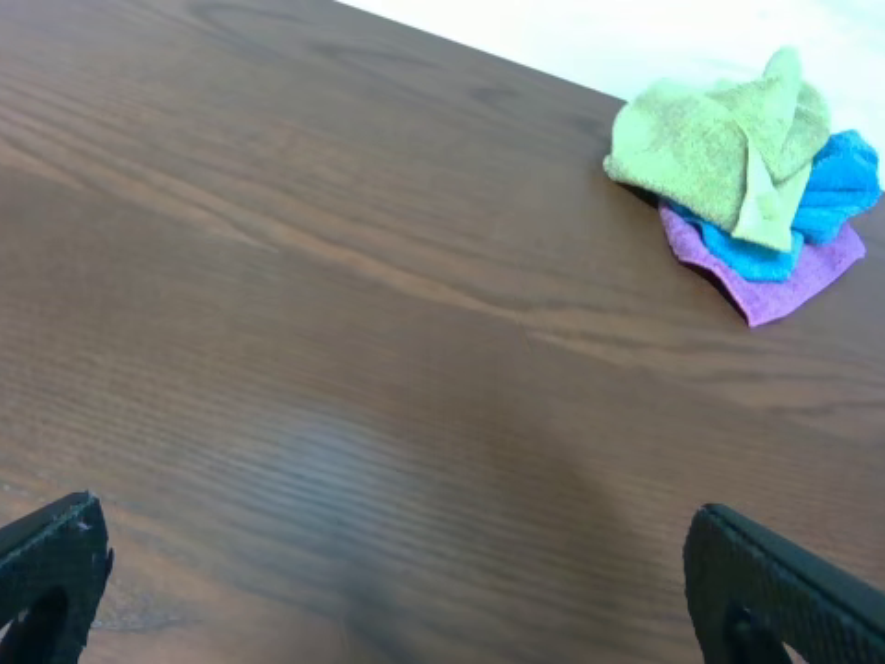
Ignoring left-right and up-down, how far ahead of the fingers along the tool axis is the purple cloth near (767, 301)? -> Close to 28.8 cm.
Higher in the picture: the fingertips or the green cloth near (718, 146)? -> In the picture, the green cloth near (718, 146) appears higher than the fingertips.
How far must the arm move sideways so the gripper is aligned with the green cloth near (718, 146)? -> 21.6 cm right.
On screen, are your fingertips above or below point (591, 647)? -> In the picture, the fingertips are above point (591, 647).
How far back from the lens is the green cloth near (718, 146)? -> The depth is 39.6 cm.
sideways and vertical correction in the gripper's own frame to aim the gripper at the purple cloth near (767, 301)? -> Go 24.2 cm right and 7.2 cm down.
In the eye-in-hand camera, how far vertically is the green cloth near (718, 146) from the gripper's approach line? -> Estimate: 1.8 cm up.
